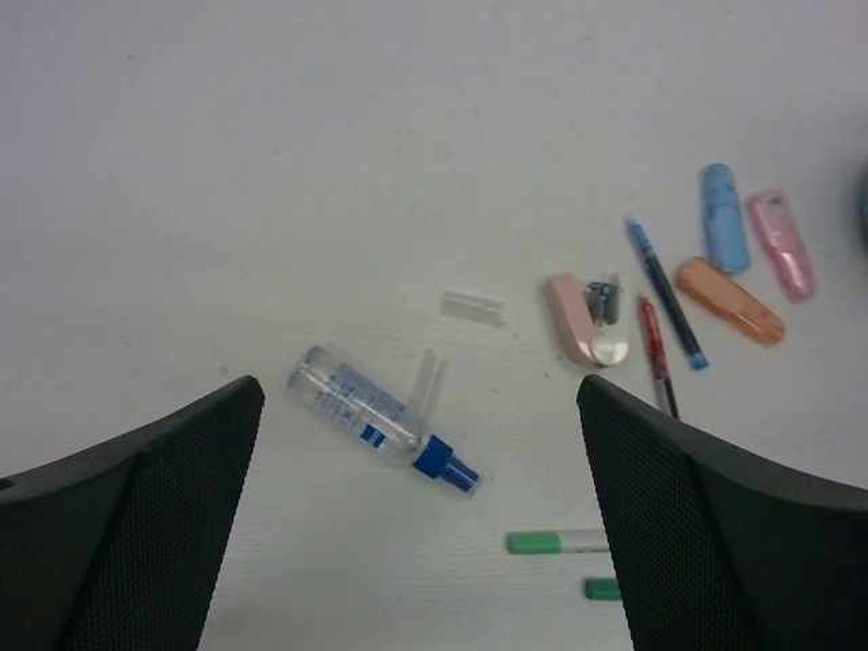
The orange highlighter located at (x=700, y=281), length end to end?
1) 8.7 centimeters
2) 6.0 centimeters
3) 4.2 centimeters
4) 2.9 centimeters
1)
To pick up the blue highlighter located at (x=722, y=206), how wide is it across?
1) 0.3 centimeters
2) 0.6 centimeters
3) 1.3 centimeters
4) 2.7 centimeters
4)
From this photo, how wide is the orange highlighter located at (x=700, y=281)?
1) 2.5 centimeters
2) 4.8 centimeters
1)
What is the distance between the blue highlighter located at (x=722, y=206) and the blue pen located at (x=655, y=271), measured point to point?
1) 7.3 centimeters
2) 3.6 centimeters
1)
Estimate the distance from the camera to the blue pen located at (x=655, y=271).
1) 58.7 centimeters
2) 37.2 centimeters
2)
Please report the distance between the lens and the orange highlighter located at (x=700, y=281).
1) 17.3 centimeters
2) 36.8 centimeters
3) 8.2 centimeters
2)
